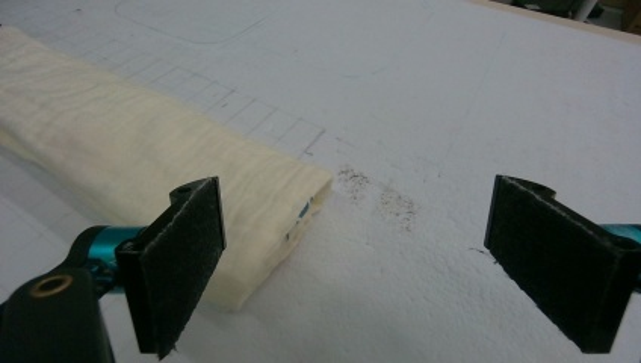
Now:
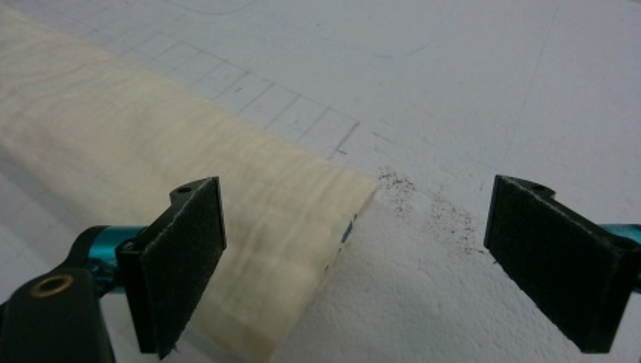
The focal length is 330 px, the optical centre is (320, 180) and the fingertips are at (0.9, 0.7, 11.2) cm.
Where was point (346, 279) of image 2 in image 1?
[307, 251]
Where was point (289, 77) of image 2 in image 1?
[268, 95]
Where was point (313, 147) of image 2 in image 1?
[285, 150]
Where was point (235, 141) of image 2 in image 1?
[220, 145]
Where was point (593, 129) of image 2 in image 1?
[524, 132]
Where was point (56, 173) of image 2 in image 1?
[79, 168]
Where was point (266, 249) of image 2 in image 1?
[241, 222]
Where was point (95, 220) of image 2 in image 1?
[109, 204]
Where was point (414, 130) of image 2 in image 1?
[371, 136]
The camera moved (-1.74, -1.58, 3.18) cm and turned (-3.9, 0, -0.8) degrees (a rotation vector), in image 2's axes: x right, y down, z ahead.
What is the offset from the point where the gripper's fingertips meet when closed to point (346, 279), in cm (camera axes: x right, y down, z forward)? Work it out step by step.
In image 1: (307, 251)
Lens distortion: small
Without the rotation = (307, 251) rotated by (3.9, 0, 0.8) degrees = (306, 228)
Disparity in y = 228 - 279 = -51 px
Pixels from centre = 228 - 180 = 48 px
Depth = (focal length * move down - pixels from centre * move ahead) / disparity = (330 * (-1.58) - 48 * 3.18) / (-51) = (-521.4 - 152.64) / (-51) = -674.04 / (-51) = 13.2 cm
Right of the camera = (x - centre x) * depth / focal length = (346 - 320) * 13.2 / 330 = 1.0 cm
Down from the camera = (y - centre y) * depth / focal length = (279 - 180) * 13.2 / 330 = 4.0 cm
Offset = (right, down, depth) - fingertips = (1.0, 4.0, 13.2) - (0.9, 0.7, 11.2) = (0.1, 3.3, 2.0) cm
Is that point where the fingertips would close? no
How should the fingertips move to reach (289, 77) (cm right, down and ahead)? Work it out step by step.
In image 1: (268, 95)
Lens distortion: small
Without the rotation = (268, 95) rotated by (3.9, 0, 0.8) degrees = (268, 70)
Disparity in x = 268 - 289 = -21 px
Pixels from centre = 268 - 320 = -52 px
Depth = (focal length * move right - pixels from centre * move ahead) / disparity = (330 * (-1.74) - (-52) * 3.18) / (-21) = (-574.2 - (-165.36)) / (-21) = -408.84 / (-21) = 19.5 cm
Right of the camera = (x - centre x) * depth / focal length = (289 - 320) * 19.5 / 330 = -1.8 cm
Down from the camera = (y - centre y) * depth / focal length = (77 - 180) * 19.5 / 330 = -6.1 cm
Offset = (right, down, depth) - fingertips = (-1.8, -6.1, 19.5) - (0.9, 0.7, 11.2) = (-2.7, -6.8, 8.3) cm
Is that point where the fingertips would close? no
